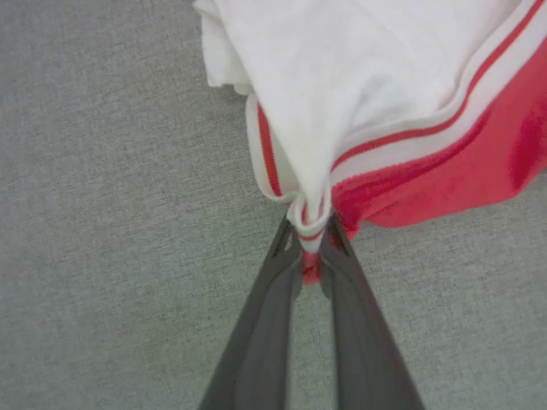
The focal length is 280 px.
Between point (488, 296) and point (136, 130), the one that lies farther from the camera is point (136, 130).
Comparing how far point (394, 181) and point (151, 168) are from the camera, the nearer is point (394, 181).
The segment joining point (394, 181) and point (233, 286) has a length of 9 centimetres.
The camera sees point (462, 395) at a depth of 12 centimetres.
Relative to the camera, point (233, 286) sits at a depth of 14 centimetres.
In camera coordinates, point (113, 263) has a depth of 15 centimetres.
